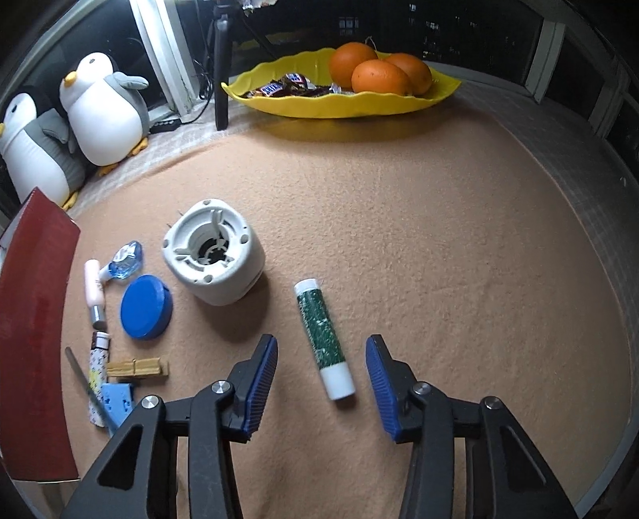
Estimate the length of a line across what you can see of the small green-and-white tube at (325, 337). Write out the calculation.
Actual size: about 1.5 cm
Edges: (310, 343), (336, 334)
Size in pixels = sqrt((336 - 310)^2 + (343 - 334)^2) = 28 px
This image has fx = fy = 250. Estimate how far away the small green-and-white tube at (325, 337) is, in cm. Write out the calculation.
Depth = focal length * actual size / size in pixels = 250 * 1.5 / 28 = 13.4 cm
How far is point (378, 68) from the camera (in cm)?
20.1
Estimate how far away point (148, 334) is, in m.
0.142
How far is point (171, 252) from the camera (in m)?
0.121
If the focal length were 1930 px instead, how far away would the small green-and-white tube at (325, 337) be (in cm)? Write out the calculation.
Depth = focal length * actual size / size in pixels = 1930 * 1.5 / 28 = 103.4 cm
